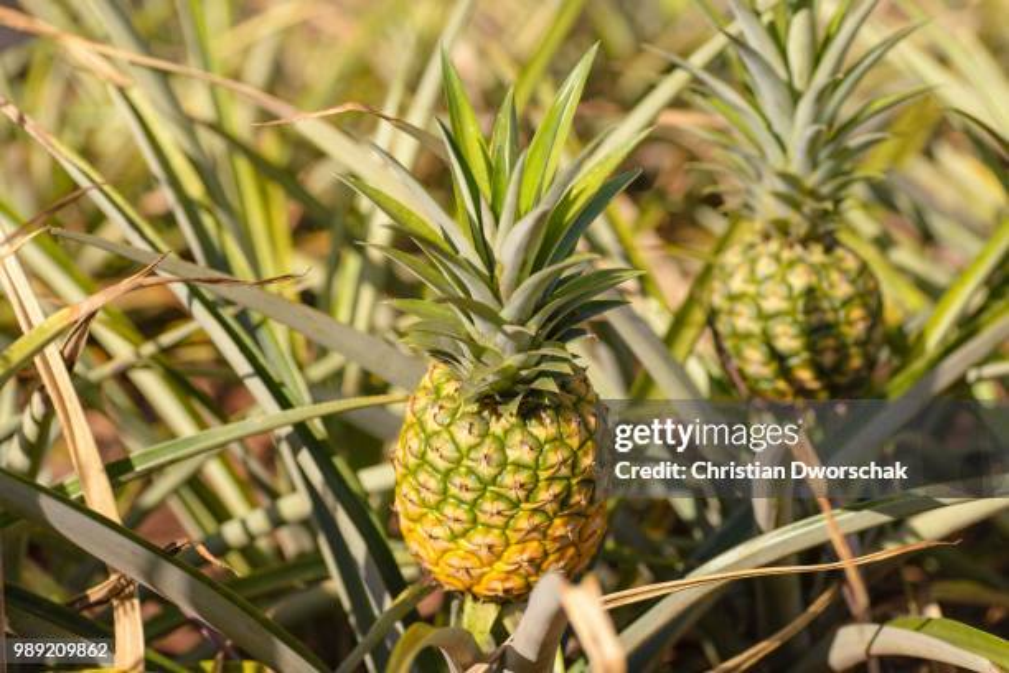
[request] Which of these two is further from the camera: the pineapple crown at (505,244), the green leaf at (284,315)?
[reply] It would be the green leaf.
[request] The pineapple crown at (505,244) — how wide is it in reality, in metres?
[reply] Somewhere near 0.166 m.
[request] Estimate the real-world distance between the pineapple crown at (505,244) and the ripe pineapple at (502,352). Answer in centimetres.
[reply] I get 6.2 cm.
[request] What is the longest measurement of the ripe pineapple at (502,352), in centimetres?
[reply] I'd put the ripe pineapple at (502,352) at 27.7 cm.
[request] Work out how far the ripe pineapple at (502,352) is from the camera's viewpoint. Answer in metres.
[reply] The ripe pineapple at (502,352) sits about 0.825 m away.
